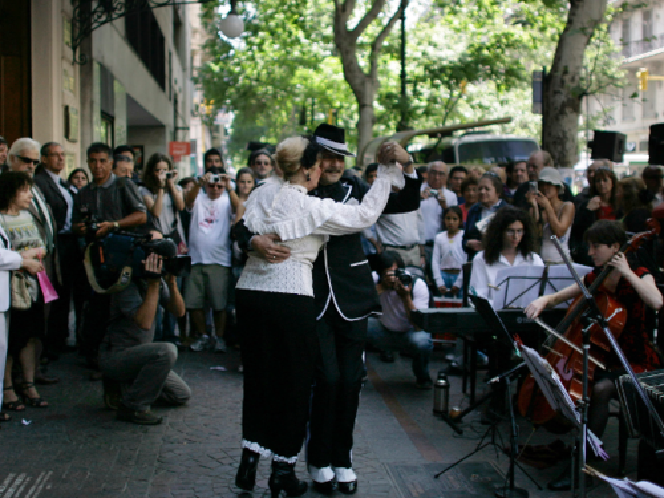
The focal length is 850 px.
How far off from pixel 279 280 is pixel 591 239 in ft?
6.67

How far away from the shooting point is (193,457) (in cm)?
558

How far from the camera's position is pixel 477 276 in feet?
22.8

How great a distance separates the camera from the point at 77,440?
5.90 metres

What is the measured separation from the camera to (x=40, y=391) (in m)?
7.23

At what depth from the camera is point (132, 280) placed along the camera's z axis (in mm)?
6289

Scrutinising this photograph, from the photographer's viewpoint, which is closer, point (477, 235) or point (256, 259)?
point (256, 259)

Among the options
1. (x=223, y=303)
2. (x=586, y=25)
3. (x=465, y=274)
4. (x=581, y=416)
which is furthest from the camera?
(x=586, y=25)

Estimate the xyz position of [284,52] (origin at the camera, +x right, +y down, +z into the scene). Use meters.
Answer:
(-1.79, -7.47, 32.21)

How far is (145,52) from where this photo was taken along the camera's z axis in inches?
907

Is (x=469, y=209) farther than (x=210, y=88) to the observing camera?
No

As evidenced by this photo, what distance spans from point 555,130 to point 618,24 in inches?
1880

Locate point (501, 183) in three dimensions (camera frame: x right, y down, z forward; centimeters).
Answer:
(184, -71, 928)

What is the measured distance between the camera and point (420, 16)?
34672mm

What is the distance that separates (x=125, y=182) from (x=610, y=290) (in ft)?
14.8

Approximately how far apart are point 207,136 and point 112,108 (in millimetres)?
57286

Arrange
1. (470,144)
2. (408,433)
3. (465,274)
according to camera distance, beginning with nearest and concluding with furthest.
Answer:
(408,433) → (465,274) → (470,144)

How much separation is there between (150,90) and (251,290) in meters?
20.7

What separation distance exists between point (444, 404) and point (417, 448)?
2.48 feet

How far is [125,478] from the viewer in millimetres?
5148

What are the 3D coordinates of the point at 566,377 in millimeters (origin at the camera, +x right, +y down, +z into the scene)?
(1429, 785, 5246)

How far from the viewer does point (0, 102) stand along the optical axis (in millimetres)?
10915

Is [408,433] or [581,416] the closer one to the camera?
[581,416]
